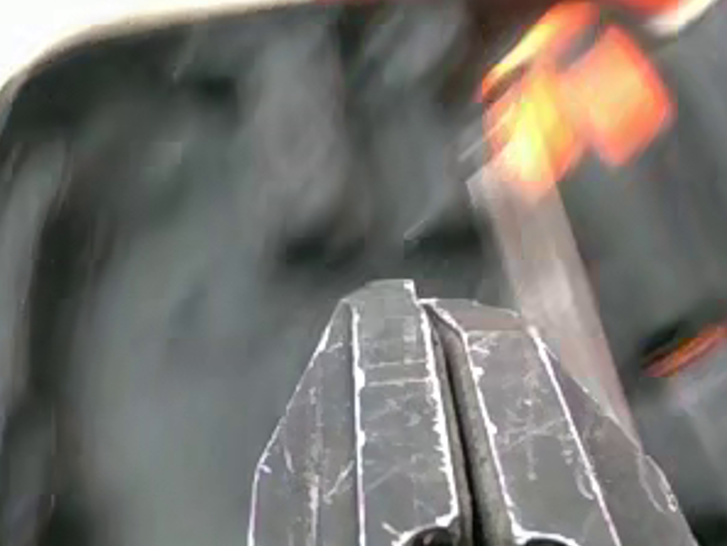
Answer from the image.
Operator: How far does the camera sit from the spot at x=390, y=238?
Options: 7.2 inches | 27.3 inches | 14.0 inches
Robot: 7.2 inches
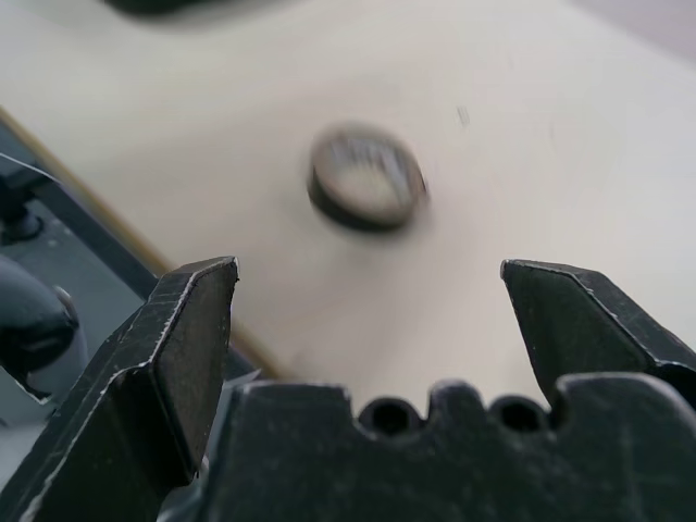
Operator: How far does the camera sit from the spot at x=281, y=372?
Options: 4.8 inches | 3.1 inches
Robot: 4.8 inches
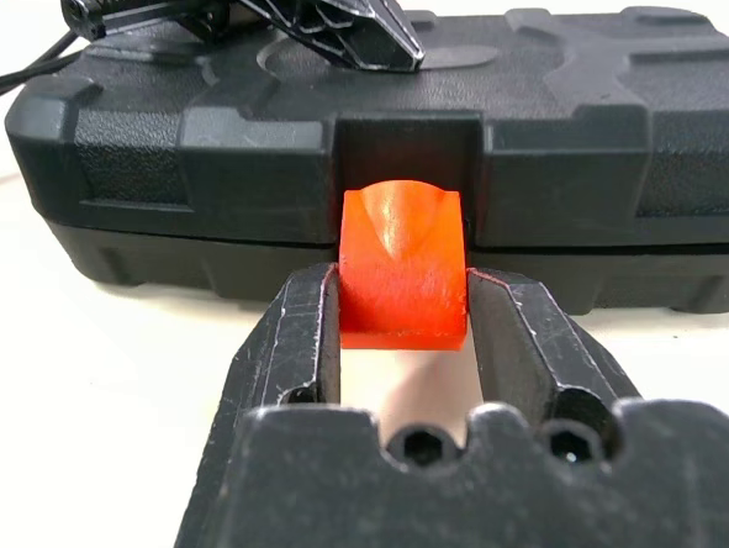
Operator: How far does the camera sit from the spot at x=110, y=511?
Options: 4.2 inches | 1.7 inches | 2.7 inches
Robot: 4.2 inches
